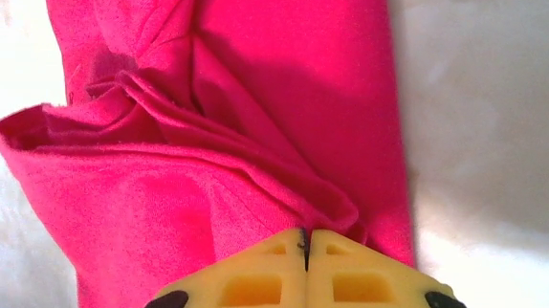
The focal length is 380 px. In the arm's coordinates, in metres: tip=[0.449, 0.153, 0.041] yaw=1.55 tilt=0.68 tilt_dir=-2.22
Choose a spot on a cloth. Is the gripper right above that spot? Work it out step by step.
Cloth: at (239, 66)
Spot straight below the gripper: (338, 230)
Error right in the image ~ -0.039 m
Error up in the image ~ 0.046 m
Image right, in the arm's axes = (cos(yaw), sin(yaw)) = (cos(1.55), sin(1.55)) = (0.021, 1.000)
Image up, in the arm's axes = (-sin(yaw), cos(yaw)) = (-1.000, 0.021)
Move = error right * image right + error up * image up = -0.039 * (0.021, 1.000) + 0.046 * (-1.000, 0.021) = (-0.047, -0.038) m
Target = tip + move = (0.449, 0.153) + (-0.047, -0.038) = (0.402, 0.115) m
Distance to move = sqrt((-0.047)**2 + (-0.038)**2) = 0.060 m
Lined up (within 0.02 m)? 0.060 >= 0.02, so no
